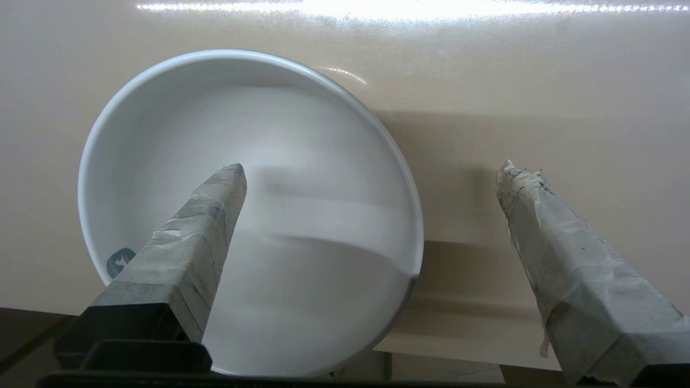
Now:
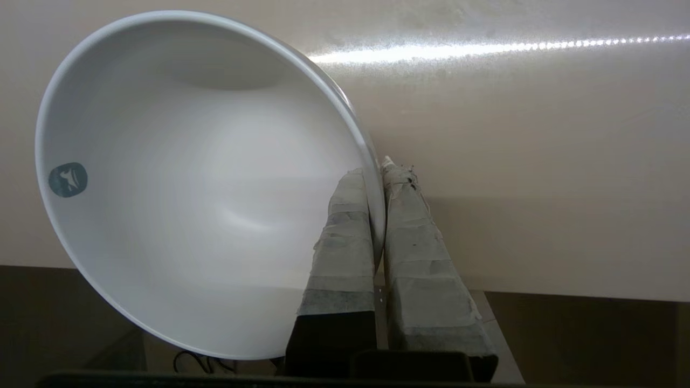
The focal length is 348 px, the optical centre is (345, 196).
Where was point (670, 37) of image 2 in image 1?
out of view
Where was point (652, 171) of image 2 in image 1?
out of view
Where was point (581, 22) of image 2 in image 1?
out of view
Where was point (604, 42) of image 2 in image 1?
out of view
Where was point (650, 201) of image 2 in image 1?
out of view
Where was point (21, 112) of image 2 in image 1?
out of view
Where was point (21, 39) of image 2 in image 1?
out of view
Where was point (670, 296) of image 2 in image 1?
out of view
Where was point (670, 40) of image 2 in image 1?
out of view
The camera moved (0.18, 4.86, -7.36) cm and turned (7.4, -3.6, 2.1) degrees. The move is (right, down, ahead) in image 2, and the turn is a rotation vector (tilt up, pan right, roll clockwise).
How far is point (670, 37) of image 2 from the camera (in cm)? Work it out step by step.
Match in image 1: out of view, so can't triangulate
Estimated depth ≈ 19.8 cm
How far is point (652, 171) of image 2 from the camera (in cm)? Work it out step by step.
Match in image 1: out of view, so can't triangulate
Estimated depth ≈ 21.3 cm
